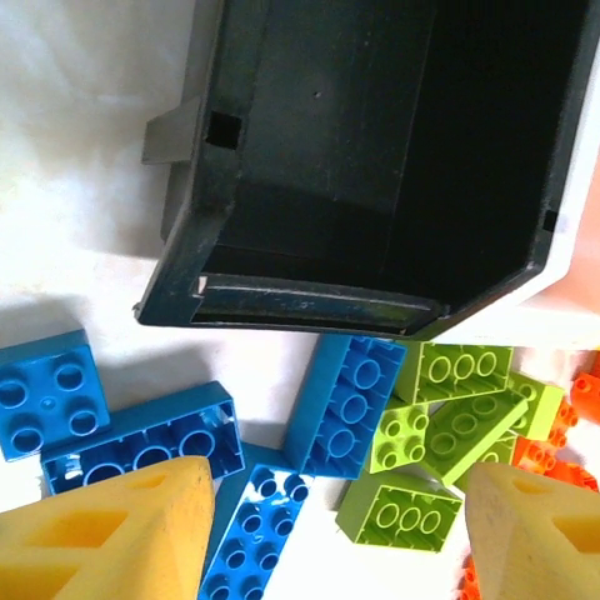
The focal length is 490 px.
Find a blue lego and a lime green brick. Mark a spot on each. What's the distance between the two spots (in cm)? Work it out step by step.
Blue lego: pixel (351, 375), depth: about 20.7 cm
Lime green brick: pixel (390, 509), depth: about 24.3 cm
Difference in the image plane: about 7.5 cm
Depth difference = 24.3 - 20.7 = 3.6 cm
Distance = sqrt(difference in the image plane^2 + depth difference^2) = sqrt(7.5^2 + 3.6^2) = 8.3 cm
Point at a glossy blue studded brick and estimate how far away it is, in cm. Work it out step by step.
Pixel: (40, 388)
Edge pixels: (26, 342), (57, 444)
Size in pixels = sqrt((57 - 26)^2 + (444 - 342)^2) = 107 px
True size: about 3.4 cm
Depth = focal length * true size / size in pixels = 490 * 3.4 / 107 = 15.6 cm
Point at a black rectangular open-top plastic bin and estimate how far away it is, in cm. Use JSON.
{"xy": [368, 150], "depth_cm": 20.8}
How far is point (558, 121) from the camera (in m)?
0.16
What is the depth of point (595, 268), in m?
0.27
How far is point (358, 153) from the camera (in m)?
0.21
